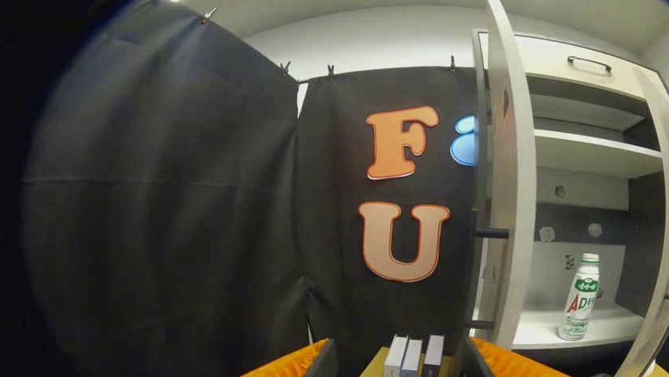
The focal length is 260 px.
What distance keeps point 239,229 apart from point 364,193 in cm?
46.0

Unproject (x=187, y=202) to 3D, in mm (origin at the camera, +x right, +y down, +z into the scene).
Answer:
(-422, 27, 638)

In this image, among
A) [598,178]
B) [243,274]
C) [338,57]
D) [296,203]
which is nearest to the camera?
[598,178]

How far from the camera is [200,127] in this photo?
2.262 ft

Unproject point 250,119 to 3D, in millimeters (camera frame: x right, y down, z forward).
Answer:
(-316, -283, 874)

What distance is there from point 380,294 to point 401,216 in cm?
34.3

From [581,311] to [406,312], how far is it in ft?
2.114

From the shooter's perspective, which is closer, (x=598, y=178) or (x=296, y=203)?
(x=598, y=178)

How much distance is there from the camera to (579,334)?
232mm

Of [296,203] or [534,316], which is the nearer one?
[534,316]

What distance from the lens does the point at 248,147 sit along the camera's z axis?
0.857 m

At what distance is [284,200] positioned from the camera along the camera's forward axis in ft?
3.186

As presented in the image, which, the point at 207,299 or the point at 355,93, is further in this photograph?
the point at 355,93

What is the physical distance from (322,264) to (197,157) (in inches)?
24.28

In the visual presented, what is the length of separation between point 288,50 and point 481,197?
1578mm

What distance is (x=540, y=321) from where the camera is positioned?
0.353 metres

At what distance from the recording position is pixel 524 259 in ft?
0.487

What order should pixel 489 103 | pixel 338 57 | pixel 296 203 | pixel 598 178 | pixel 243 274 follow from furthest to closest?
pixel 338 57, pixel 296 203, pixel 243 274, pixel 598 178, pixel 489 103

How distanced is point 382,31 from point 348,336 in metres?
1.691

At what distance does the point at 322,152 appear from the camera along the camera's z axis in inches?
40.25

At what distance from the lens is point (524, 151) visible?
0.524 feet

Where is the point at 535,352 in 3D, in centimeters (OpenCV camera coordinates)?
(50.5, 49.2, 38.2)

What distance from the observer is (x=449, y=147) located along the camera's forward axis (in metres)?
0.808
